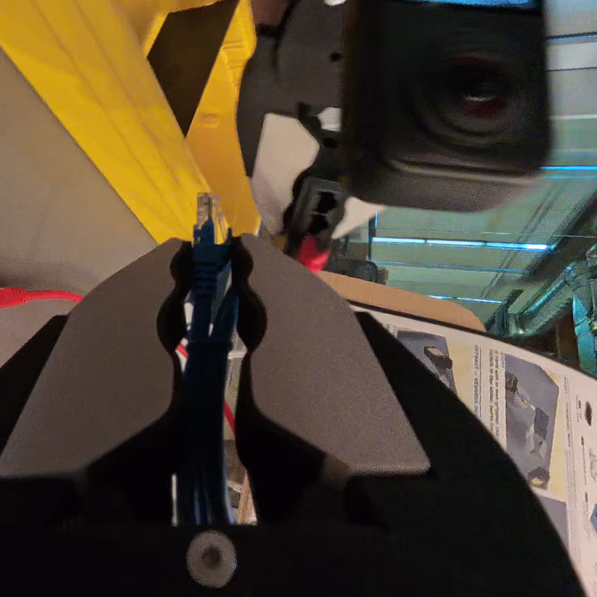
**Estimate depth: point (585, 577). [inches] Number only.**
19.9

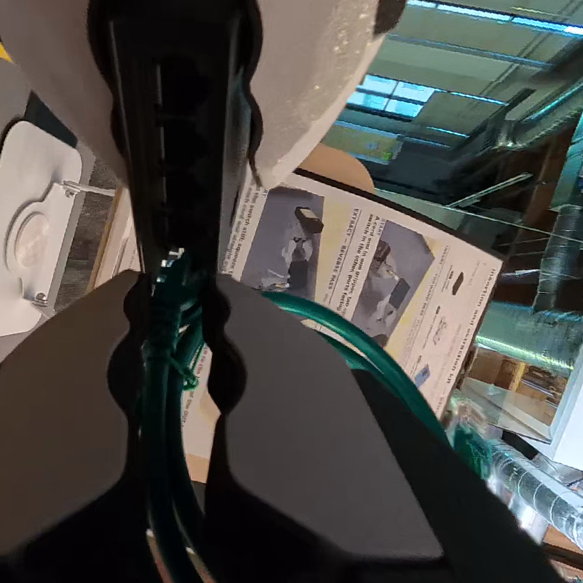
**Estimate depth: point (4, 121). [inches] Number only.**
16.9

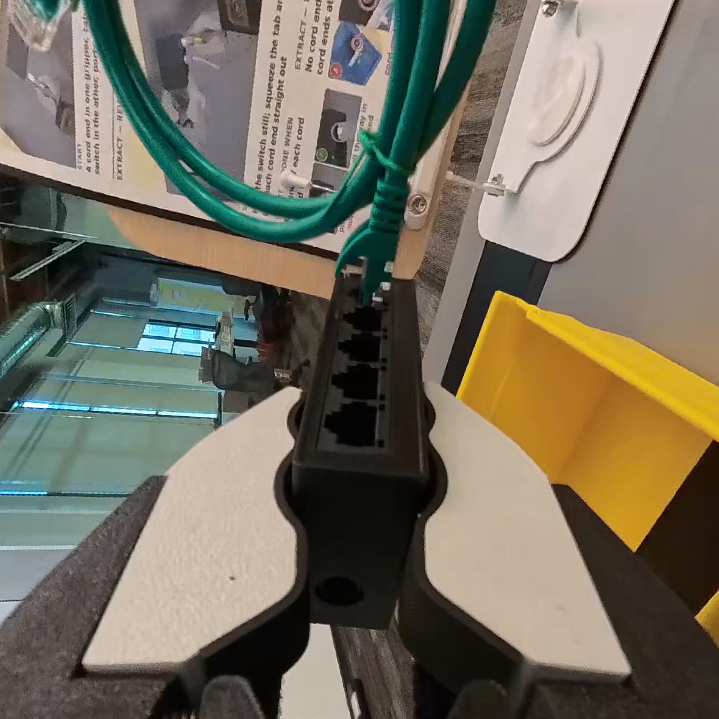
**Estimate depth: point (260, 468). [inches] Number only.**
3.7

